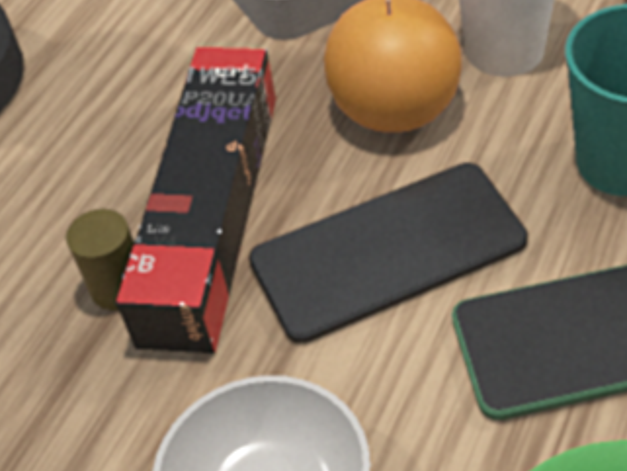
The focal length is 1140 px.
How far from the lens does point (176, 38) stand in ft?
2.433

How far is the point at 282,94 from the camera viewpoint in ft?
2.293

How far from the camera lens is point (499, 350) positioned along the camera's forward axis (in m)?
0.556

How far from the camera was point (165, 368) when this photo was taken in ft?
1.909

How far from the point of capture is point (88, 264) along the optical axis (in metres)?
0.579
